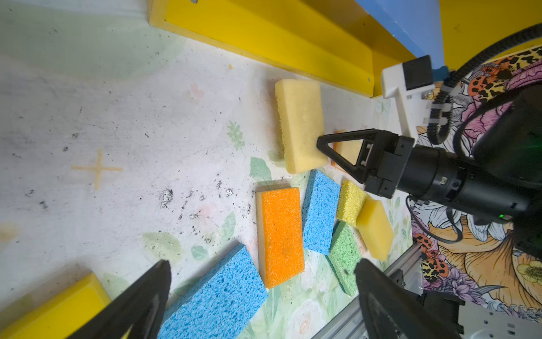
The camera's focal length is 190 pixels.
If the blue sponge near <213, 312> and the green sponge near <345, 256> were towed in a line straight toward the camera, would the green sponge near <345, 256> be in front?
A: no
B: yes
A

Drawing a vertical divider line midway between the blue sponge near <213, 312> and the pale tan sponge near <298, 93>, which side of it is the pale tan sponge near <298, 93> on, left or right?
A: right
B: left
A

With x counting up from the image's left edge, would assigning the blue sponge near <213, 312>'s x to the pale tan sponge near <298, 93> by mistake give an x that is too small or too large?
A: too small
B: too large
A

